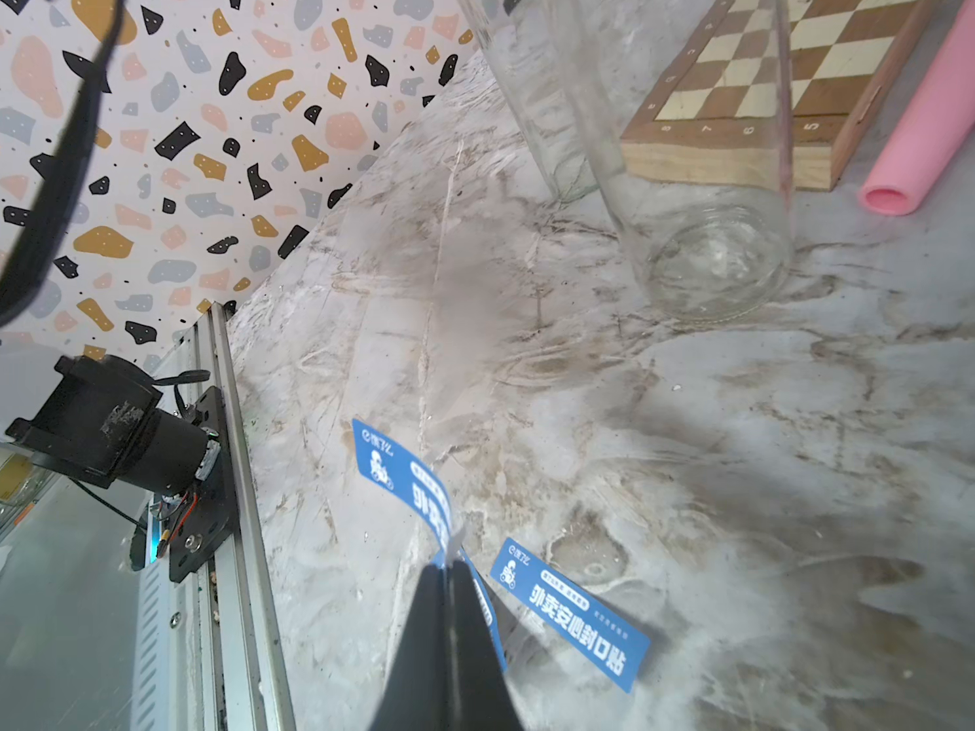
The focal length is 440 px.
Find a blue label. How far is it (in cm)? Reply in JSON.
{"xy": [596, 631], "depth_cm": 18.2}
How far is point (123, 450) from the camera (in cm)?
36.0
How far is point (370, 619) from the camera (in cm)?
24.9
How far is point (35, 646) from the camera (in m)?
0.436
